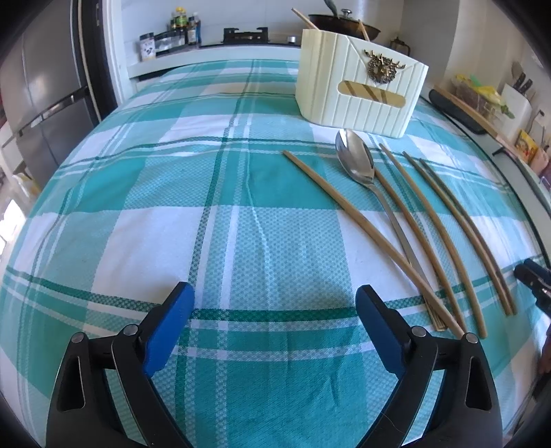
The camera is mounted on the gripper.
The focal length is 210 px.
Distance from camera to the surface at column 305, row 388: does it exceed 5cm? (yes/no) Yes.
Need depth of the surface at column 306, row 107 from the camera. Measure in cm. Digits only. 24.0
Estimate how far from the lens the surface at column 384, row 356 is. Measure in cm. Digits only. 7.0
Okay, the surface at column 147, row 82 versus the surface at column 97, row 292: which one's closer to the camera? surface at column 97, row 292
